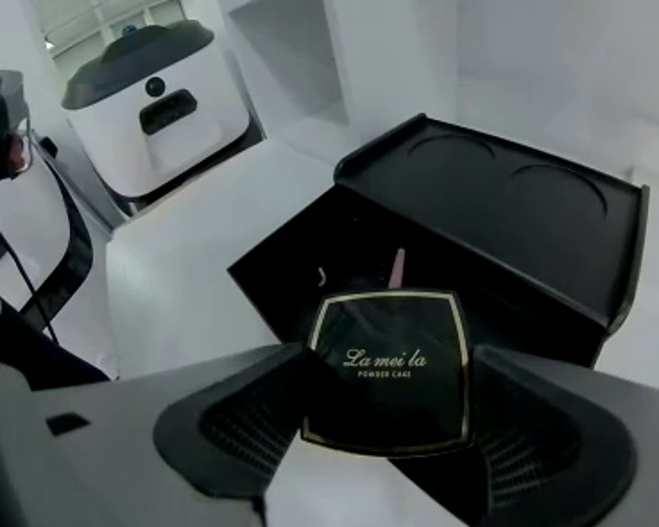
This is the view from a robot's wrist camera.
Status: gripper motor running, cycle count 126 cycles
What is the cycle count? 126 cycles
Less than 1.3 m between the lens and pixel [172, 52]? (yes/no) Yes.
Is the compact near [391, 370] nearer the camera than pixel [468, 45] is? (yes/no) Yes.
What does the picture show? A gripper holds a black, gold-trimmed powder case over an open black box on a white surface, with a white and dark grey machine behind.
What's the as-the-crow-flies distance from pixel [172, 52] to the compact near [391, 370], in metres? 0.899 m.
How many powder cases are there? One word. One
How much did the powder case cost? I can't tell the powder case's price from the photo.
